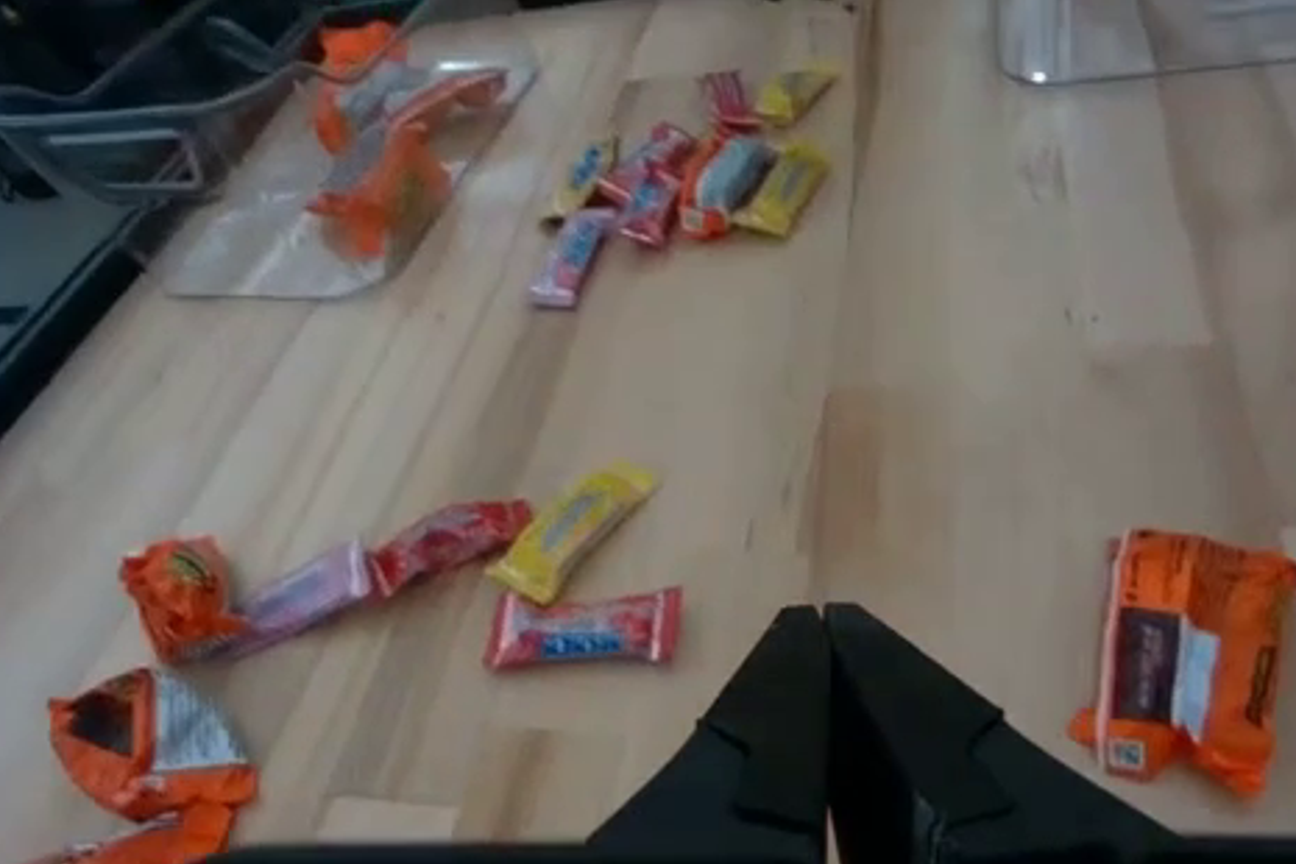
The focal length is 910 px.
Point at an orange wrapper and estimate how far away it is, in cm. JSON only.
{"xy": [1199, 592], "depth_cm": 23.6}
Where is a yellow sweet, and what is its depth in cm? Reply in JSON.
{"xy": [592, 508], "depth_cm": 31.0}
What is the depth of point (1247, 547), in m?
0.262
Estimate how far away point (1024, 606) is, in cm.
26.5
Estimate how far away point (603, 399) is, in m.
0.354
